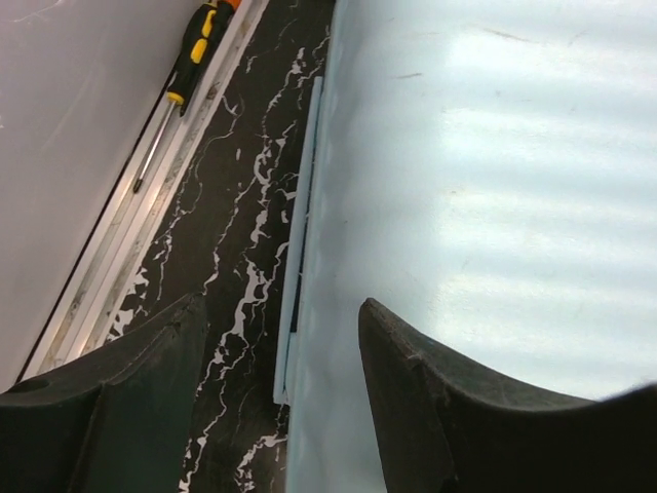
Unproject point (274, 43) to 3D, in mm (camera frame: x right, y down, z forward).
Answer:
(-50, -186, 404)

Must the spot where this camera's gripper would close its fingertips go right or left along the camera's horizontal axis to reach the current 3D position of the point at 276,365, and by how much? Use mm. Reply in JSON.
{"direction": "left", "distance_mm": 24}

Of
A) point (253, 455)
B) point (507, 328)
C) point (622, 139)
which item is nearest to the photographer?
point (507, 328)

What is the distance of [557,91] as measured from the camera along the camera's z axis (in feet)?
0.69

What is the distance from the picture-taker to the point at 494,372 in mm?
88

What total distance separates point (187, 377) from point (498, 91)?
17.6 cm

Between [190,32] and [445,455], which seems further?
[190,32]

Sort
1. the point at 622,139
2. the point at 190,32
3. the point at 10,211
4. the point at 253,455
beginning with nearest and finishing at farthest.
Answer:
the point at 622,139 < the point at 10,211 < the point at 253,455 < the point at 190,32

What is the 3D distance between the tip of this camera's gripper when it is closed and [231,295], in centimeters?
23.6

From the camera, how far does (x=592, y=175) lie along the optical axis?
8.25 inches

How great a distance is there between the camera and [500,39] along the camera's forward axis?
207 mm

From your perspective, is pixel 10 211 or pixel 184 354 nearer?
pixel 184 354

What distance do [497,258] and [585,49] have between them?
112 millimetres

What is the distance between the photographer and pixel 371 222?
0.18 m

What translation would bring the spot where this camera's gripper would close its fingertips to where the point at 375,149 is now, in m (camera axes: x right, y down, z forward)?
(0.036, -0.060, 0.044)

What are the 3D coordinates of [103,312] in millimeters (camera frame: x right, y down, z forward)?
(-204, 60, 384)

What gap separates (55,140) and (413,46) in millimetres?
249

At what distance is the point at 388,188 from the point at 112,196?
0.33 m

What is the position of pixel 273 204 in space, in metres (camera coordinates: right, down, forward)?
(-0.049, -0.036, 0.387)

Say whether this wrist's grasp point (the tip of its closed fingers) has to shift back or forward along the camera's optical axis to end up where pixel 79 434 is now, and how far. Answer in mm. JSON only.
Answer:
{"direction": "back", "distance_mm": 91}

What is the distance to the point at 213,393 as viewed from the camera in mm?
362

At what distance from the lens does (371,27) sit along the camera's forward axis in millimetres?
203

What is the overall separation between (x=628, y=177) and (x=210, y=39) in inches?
14.23

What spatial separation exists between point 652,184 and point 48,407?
0.25 m

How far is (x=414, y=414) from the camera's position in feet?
0.29

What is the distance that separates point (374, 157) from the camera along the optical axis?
0.629ft
